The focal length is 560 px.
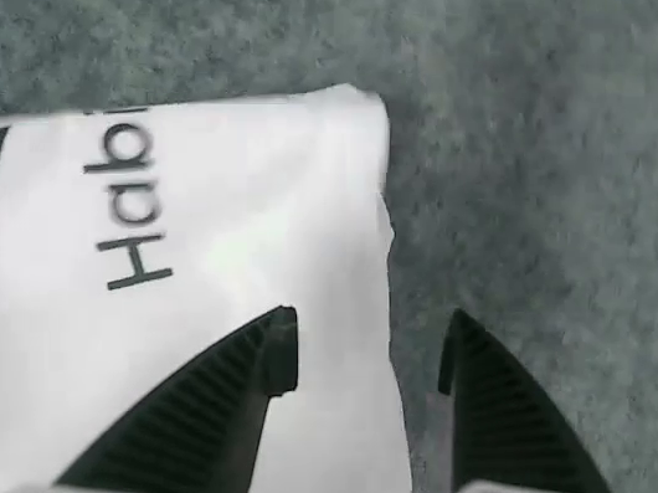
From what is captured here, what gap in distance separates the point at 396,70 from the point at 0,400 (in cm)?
16.2

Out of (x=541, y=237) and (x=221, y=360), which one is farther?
(x=541, y=237)

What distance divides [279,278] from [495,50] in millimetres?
122

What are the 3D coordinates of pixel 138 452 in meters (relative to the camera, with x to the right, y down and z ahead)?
(-0.028, 0.030, 0.083)

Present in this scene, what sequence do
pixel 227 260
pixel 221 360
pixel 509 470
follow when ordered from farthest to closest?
pixel 227 260 → pixel 221 360 → pixel 509 470

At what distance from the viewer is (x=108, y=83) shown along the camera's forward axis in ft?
0.572

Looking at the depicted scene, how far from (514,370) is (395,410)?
8.3 cm

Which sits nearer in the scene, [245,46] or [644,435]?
[245,46]

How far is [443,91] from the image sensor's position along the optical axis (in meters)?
0.208

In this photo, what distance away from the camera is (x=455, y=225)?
0.715 feet

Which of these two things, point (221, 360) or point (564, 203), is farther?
point (564, 203)

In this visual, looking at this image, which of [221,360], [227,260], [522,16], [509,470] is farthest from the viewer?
[522,16]

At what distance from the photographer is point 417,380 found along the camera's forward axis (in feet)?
0.726

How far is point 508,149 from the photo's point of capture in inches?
8.75

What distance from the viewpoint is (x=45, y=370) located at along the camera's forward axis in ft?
0.505

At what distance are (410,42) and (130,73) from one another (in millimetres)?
97

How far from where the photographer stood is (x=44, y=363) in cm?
15.4

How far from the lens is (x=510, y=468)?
8.6 cm

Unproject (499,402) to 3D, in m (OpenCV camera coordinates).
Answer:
(0.031, 0.028, 0.103)

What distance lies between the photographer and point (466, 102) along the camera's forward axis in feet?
0.697

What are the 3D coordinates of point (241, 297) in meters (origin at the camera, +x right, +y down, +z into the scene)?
(-0.027, 0.016, 0.174)

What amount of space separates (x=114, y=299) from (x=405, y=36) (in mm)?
133

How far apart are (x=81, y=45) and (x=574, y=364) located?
224 mm
